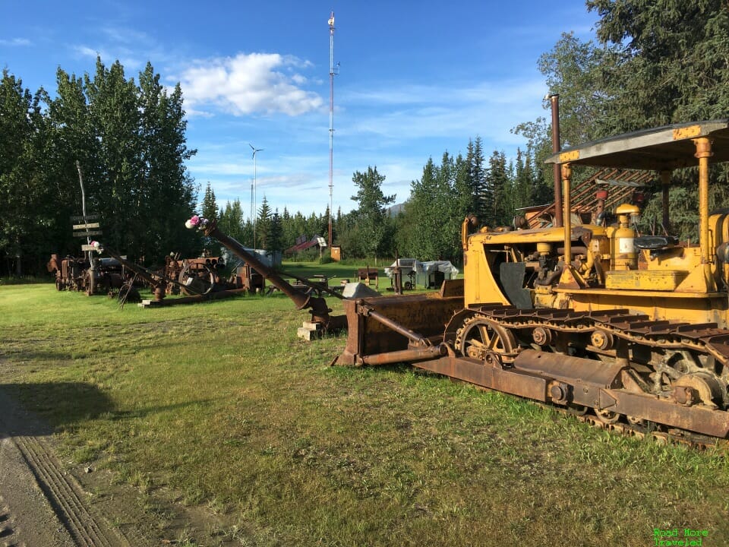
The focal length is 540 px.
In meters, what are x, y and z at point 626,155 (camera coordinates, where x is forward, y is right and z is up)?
(5.77, 2.81, 1.27)

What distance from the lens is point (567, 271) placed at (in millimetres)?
5805

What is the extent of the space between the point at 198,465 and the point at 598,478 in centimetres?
320

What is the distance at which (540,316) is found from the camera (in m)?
5.56

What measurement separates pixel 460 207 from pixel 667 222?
38.1 m

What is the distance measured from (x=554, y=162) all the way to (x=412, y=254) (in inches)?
1645

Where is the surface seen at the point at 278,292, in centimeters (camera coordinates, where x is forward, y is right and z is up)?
(2073, -333, -75)

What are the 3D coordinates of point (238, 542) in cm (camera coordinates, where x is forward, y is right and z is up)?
(333, -78, -167)

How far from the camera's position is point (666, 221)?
646cm

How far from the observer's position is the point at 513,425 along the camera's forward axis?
5309 millimetres

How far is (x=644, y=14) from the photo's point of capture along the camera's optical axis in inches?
741

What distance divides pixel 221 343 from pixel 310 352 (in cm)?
214

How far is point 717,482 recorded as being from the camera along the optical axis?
3.89 m

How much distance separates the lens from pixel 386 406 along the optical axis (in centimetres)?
613

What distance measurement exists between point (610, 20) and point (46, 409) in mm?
21883

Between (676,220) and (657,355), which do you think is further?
(676,220)

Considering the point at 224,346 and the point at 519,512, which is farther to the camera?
the point at 224,346

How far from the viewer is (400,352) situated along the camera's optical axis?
686cm

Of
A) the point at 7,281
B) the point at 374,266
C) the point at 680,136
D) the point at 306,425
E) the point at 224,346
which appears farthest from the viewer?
the point at 374,266

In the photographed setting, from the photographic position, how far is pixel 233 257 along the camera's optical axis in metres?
46.2

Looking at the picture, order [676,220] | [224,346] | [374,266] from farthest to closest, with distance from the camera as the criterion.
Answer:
[374,266] > [676,220] > [224,346]

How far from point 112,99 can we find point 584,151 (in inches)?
1288

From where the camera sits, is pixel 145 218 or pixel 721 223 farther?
pixel 145 218
